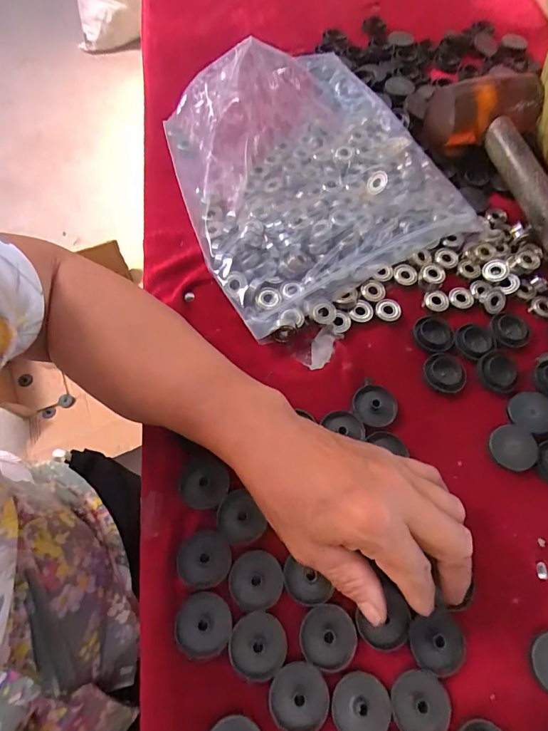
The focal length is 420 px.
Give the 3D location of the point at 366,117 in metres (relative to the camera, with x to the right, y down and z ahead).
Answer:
(0.096, -0.257, 0.431)

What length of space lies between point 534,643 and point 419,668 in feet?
0.243

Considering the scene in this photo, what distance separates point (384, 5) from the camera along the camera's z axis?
0.550m

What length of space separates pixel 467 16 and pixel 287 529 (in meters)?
0.805

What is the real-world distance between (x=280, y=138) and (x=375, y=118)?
0.336 ft

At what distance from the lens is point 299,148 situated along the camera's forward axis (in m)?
0.422

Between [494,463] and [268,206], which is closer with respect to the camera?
[494,463]

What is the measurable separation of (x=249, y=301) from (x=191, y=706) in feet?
0.874

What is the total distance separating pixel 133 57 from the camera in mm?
1361

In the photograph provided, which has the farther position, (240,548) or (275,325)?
(275,325)

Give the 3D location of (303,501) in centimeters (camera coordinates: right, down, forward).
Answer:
(1.5, 7.1, 21.8)

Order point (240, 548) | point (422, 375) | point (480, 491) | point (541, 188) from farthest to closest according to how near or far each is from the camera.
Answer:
1. point (541, 188)
2. point (422, 375)
3. point (480, 491)
4. point (240, 548)

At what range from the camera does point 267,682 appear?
23.9 cm

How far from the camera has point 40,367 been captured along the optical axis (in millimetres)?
1023

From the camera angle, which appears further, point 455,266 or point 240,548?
point 455,266

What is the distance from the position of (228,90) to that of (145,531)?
0.384 metres

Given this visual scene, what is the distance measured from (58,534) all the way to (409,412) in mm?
297

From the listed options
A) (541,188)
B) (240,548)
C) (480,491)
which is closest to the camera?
(240,548)

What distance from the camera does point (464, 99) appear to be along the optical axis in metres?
0.388

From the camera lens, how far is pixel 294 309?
0.335 metres

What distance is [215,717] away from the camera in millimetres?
233

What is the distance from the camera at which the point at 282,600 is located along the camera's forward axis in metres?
0.260

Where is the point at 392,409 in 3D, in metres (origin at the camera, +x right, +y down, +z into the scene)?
(0.089, 0.033, 0.314)
